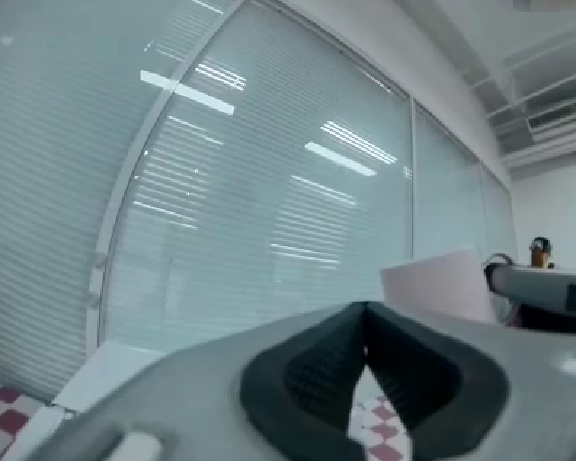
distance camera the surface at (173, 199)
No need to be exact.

62 cm.

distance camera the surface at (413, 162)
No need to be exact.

105 cm.

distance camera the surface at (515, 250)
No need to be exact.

176 cm.

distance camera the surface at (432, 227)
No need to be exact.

107 cm.

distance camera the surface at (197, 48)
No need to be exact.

63 cm.

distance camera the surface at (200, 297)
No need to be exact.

63 cm.

